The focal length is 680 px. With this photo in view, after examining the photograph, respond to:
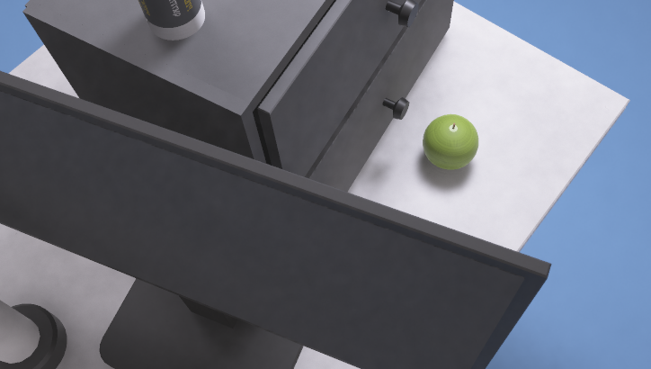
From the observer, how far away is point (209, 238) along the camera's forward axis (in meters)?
0.480

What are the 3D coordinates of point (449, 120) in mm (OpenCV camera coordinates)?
(153, -80, 841)

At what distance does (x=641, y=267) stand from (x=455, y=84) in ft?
3.207

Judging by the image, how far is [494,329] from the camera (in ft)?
1.327

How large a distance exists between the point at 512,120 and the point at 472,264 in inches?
24.22

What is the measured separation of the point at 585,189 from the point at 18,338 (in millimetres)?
1434

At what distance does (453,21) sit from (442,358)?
620 mm

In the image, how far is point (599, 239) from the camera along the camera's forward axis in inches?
66.16

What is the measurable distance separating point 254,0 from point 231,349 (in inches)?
15.82

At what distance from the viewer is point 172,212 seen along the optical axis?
18.18 inches

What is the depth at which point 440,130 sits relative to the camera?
0.836 metres

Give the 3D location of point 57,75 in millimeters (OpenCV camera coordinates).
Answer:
(-383, -156, 987)

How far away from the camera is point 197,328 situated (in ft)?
2.598

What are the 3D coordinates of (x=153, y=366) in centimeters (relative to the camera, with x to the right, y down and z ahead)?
(-19.5, 20.6, 77.4)

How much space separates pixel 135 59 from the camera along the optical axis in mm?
548

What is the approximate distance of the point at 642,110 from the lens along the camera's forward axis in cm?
184.7

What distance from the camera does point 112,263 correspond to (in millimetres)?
687
